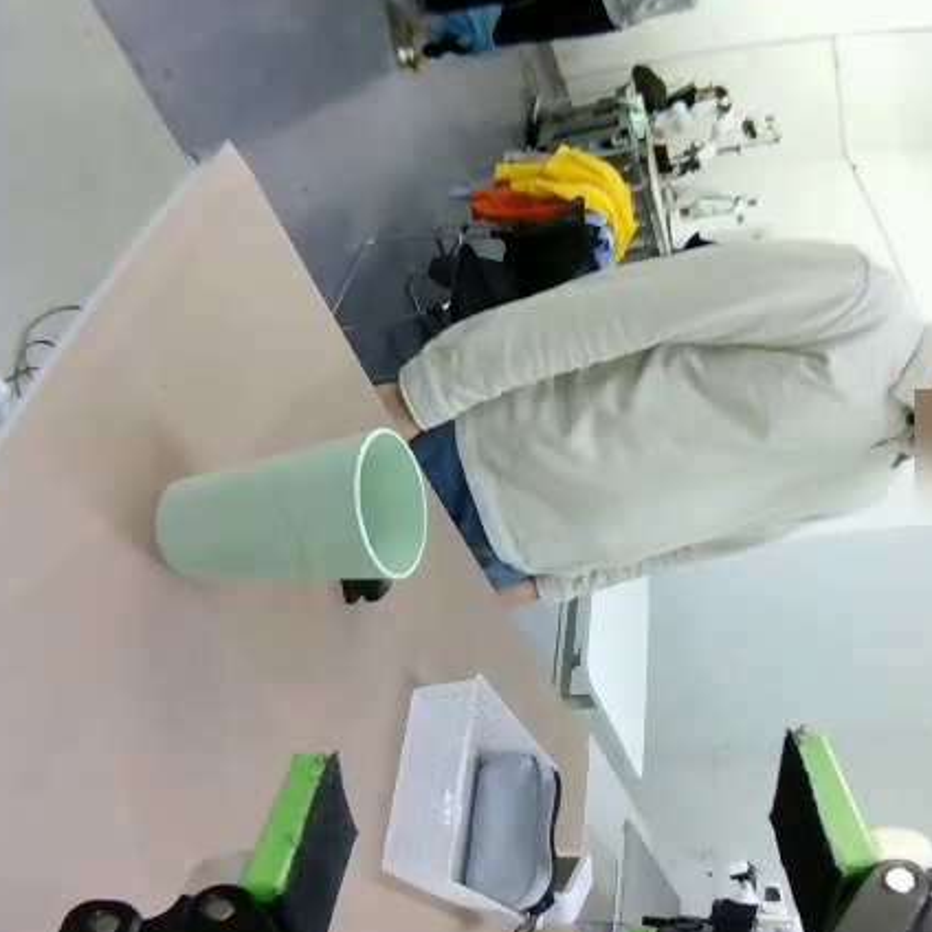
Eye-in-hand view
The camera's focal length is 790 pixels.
Quick one: is the cup at x=293, y=508 under 37 mm wide?
No
Give an estimate of the overall length of the cup at x=293, y=508. In millimetres, please. Just the number.
173
How far is the basket at x=440, y=790 from the cup at x=293, y=508 (millimetres)? Just the number.
394
Depth estimate for the cup at x=293, y=508, please. In millimetres, please. Just the number.
430
How far into the scene is the basket at x=440, y=790, counting from the camera (millimetres)? Just the number.
728
